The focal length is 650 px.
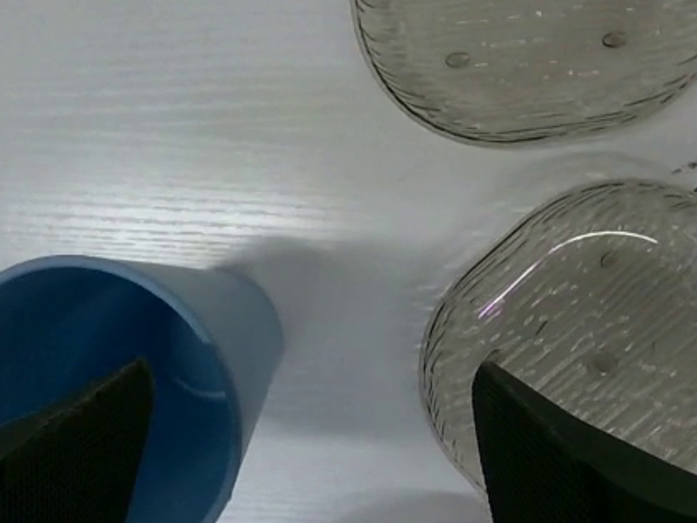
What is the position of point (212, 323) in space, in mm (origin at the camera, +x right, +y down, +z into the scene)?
(-36, 16, 170)

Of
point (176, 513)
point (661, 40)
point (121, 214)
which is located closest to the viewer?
point (176, 513)

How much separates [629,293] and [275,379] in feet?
0.508

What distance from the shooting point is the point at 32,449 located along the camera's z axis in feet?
0.297

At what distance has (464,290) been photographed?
27.6 centimetres

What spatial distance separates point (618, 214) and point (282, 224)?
0.459ft

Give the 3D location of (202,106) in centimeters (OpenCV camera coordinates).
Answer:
(-6.3, -6.7, 28.2)

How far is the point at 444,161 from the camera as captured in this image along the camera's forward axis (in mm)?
274

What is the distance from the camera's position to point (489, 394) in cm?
13.2

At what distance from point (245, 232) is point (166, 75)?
2.99 inches

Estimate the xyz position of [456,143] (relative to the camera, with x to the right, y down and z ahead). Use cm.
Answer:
(4.5, -4.9, 27.3)

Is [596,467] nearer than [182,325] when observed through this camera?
Yes

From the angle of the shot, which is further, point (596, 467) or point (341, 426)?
point (341, 426)

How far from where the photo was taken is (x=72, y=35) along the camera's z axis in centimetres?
28.5

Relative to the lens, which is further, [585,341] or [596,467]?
[585,341]

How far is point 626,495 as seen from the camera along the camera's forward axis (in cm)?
7.4

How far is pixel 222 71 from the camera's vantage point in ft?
0.919

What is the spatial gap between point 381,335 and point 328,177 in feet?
0.233

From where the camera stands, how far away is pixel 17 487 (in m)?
0.084

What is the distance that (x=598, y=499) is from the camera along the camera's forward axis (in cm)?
7.7

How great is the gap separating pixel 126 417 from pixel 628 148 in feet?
0.737

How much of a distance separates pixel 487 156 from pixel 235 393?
0.529ft

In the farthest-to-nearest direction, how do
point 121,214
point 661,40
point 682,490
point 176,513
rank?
point 121,214
point 661,40
point 176,513
point 682,490
